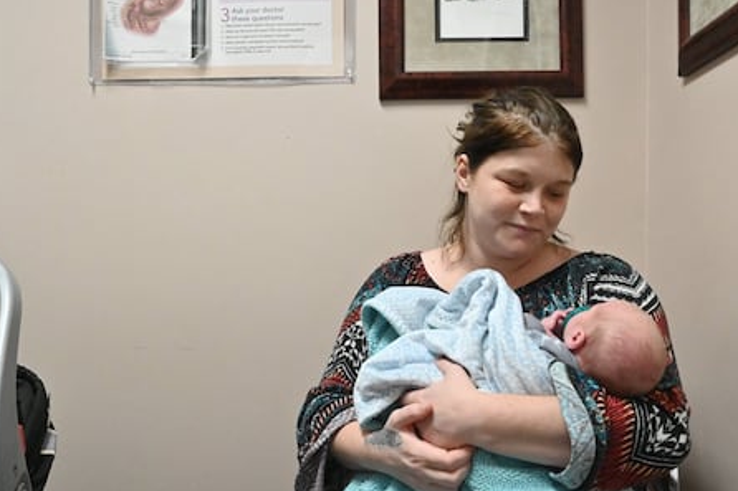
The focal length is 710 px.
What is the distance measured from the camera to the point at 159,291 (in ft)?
4.93

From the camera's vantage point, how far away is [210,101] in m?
1.52

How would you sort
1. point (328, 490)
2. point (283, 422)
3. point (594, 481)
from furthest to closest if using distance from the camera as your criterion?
point (283, 422) > point (328, 490) > point (594, 481)

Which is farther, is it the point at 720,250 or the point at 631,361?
the point at 720,250

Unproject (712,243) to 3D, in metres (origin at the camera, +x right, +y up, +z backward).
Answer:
(0.58, 0.00, -1.22)

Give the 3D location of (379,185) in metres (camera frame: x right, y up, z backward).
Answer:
(0.02, 0.13, -1.50)

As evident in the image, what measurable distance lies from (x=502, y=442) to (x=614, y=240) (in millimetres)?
764

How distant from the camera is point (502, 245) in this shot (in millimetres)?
1108

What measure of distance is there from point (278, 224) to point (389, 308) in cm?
54

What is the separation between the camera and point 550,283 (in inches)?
44.6

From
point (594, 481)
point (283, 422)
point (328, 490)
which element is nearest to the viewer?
point (594, 481)

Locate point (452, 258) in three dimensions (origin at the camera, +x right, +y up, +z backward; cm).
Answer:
(14, -2, -122)

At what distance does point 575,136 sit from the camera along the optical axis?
43.2 inches

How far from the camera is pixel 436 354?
3.13 ft

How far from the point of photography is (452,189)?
1496mm

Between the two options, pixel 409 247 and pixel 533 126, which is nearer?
pixel 533 126

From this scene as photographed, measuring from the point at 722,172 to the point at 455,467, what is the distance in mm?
704

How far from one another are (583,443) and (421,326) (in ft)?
0.95

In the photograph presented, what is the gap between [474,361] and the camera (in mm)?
934

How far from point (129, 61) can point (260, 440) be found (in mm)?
859

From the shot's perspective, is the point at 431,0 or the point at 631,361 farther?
the point at 431,0

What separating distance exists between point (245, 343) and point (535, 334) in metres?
0.74

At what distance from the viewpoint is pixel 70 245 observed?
4.96 feet
